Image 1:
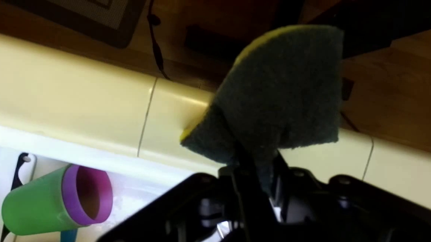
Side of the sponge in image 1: right.
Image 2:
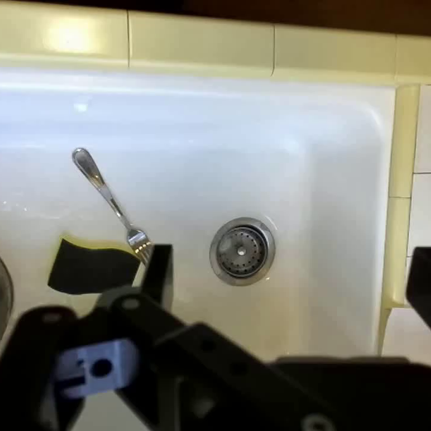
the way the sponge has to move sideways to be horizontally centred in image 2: right.
